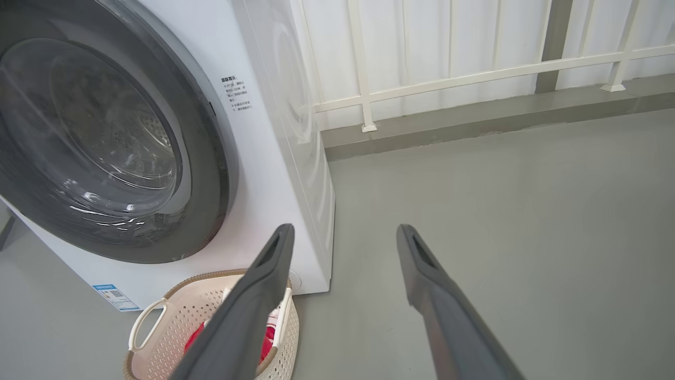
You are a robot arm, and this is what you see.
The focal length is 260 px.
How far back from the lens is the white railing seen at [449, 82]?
Close to 119.2 centimeters.
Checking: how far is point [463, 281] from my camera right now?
Around 59.1 centimeters.
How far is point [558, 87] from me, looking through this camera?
Somewhere near 124.6 centimeters.
